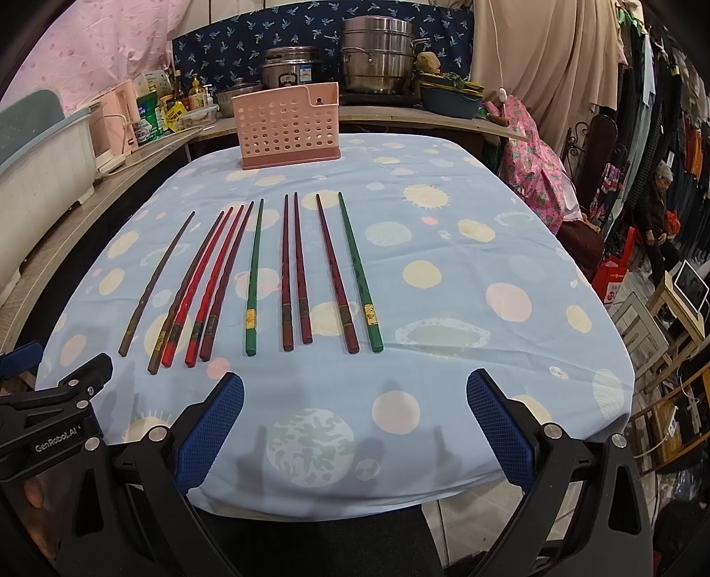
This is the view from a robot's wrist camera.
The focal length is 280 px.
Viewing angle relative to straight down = 44°
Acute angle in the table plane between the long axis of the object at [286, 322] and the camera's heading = 10°
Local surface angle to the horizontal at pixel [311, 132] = 90°
